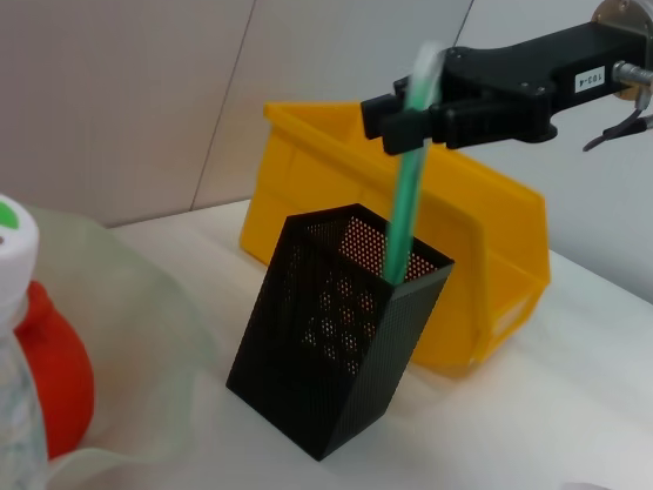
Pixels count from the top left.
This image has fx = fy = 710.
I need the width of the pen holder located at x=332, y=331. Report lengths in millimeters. Approx. 94 mm.
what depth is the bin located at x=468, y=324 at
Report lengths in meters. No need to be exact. Approx. 0.46 m.
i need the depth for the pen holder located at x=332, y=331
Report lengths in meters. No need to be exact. Approx. 0.36 m.
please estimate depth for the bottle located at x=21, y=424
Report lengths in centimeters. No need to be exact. Approx. 15 cm.
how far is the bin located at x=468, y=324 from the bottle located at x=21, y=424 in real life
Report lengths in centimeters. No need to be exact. Approx. 34 cm.
